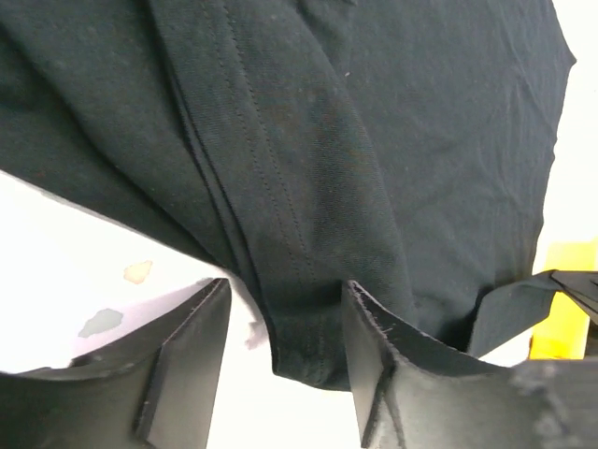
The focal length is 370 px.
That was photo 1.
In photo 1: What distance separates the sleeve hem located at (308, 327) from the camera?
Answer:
16.3cm.
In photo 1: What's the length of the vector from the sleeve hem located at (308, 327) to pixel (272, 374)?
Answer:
3.5cm.
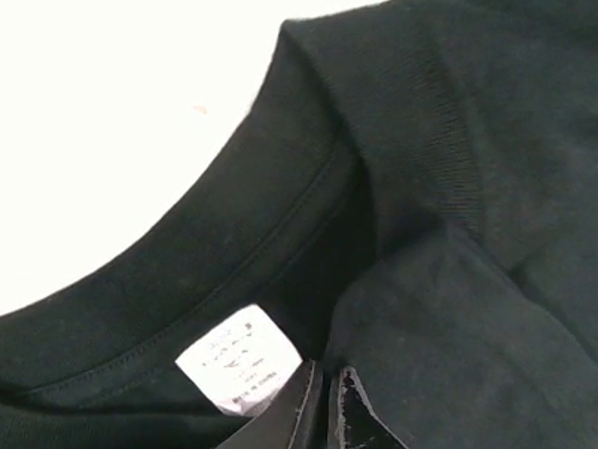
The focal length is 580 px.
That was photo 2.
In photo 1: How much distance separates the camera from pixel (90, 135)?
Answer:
10.8cm.
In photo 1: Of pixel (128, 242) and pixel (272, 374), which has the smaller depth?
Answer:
Pixel (128, 242).
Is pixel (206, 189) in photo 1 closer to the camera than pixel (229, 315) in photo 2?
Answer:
Yes.
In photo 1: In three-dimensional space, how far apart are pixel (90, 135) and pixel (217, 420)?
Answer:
12.5cm.
